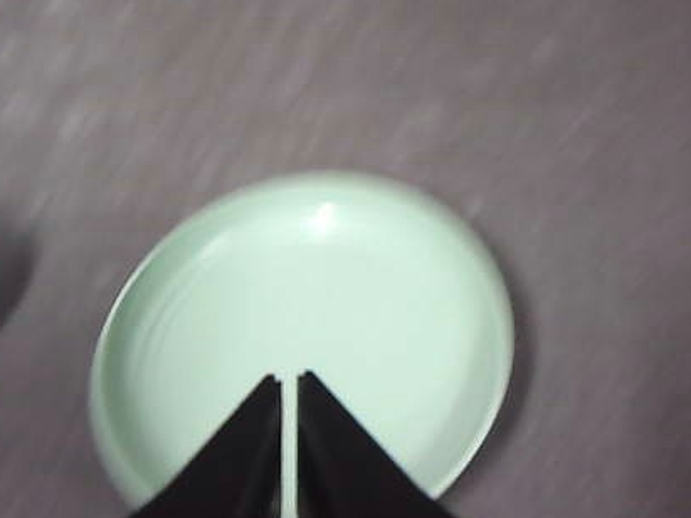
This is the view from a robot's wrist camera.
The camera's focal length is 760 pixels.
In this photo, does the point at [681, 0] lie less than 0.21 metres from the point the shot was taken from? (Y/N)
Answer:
N
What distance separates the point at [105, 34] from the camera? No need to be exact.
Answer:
~0.59 metres
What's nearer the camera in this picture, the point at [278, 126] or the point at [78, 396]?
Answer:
the point at [78, 396]
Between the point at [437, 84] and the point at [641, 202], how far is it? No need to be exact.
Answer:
~0.15 metres
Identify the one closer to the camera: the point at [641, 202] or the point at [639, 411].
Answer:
the point at [639, 411]
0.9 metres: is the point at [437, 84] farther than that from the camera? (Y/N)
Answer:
N
